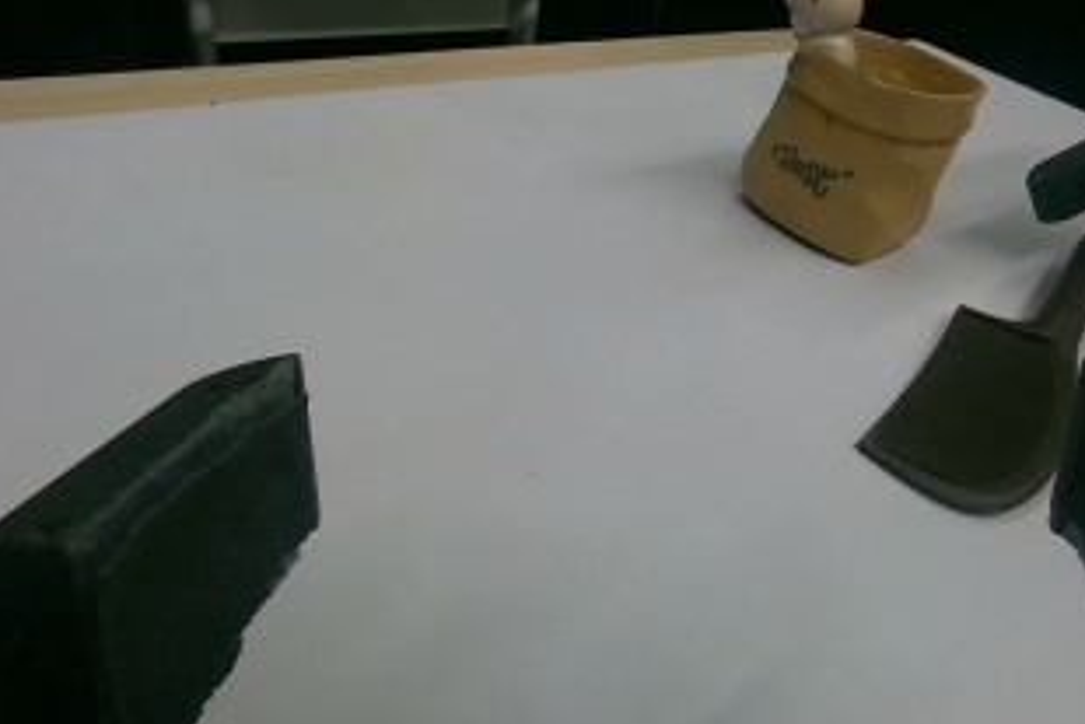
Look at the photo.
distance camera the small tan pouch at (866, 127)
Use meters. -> 0.294 m
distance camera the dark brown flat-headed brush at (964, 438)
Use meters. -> 0.240 m
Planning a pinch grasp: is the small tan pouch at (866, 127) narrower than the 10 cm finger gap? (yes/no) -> yes
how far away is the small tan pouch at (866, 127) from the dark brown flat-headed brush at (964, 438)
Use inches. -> 5.0 in
